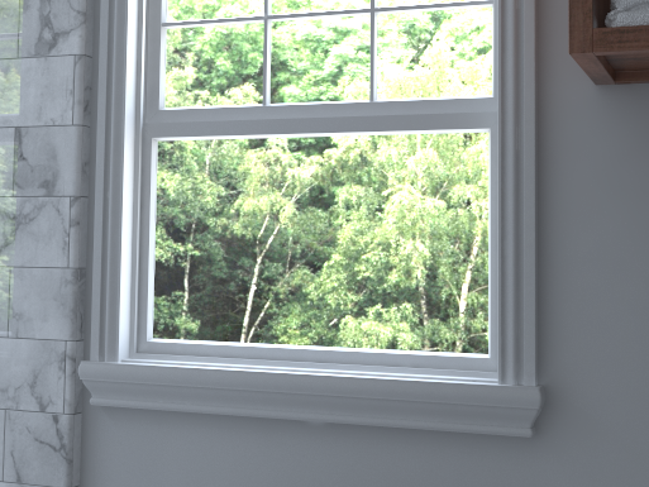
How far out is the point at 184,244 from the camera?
49.0 ft

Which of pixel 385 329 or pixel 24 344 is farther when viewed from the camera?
pixel 385 329

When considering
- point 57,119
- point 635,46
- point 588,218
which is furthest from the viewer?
point 57,119

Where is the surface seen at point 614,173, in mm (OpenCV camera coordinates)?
(553, -134, 2153)

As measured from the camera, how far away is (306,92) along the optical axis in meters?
15.3

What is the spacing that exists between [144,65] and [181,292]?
40.6 ft

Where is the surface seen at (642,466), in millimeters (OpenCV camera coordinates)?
(588, 411, 2130)

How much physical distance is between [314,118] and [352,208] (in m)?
12.5

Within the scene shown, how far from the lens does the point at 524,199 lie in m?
2.19

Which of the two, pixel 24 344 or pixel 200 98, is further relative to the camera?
pixel 200 98

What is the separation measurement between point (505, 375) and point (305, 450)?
0.46m

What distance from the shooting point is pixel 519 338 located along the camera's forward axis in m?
2.19

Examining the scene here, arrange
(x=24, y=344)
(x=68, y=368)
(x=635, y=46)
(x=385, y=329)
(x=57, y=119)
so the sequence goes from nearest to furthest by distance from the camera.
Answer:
(x=635, y=46)
(x=68, y=368)
(x=24, y=344)
(x=57, y=119)
(x=385, y=329)

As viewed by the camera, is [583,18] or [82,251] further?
[82,251]

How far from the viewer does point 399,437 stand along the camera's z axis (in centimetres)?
229

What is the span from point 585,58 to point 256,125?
83 centimetres

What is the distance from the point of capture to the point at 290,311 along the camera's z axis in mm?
14701

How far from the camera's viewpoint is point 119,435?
2518mm

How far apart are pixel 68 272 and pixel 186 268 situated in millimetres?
12420

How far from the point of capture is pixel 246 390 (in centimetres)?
236

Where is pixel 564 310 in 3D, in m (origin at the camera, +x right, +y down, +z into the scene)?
(0.46, 0.13, 2.18)

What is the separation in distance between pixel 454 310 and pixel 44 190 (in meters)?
9.50

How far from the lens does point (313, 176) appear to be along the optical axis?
15.0m
